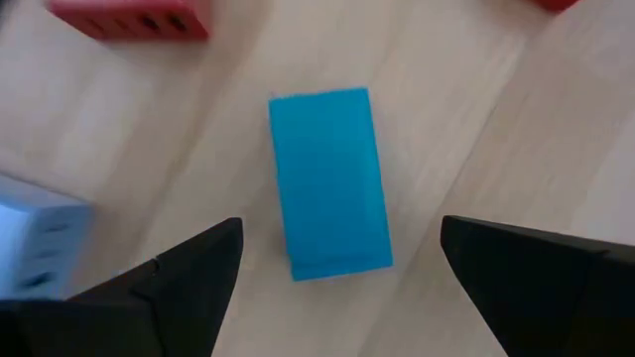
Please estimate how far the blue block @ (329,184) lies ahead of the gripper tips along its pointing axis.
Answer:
0.005 metres or so.
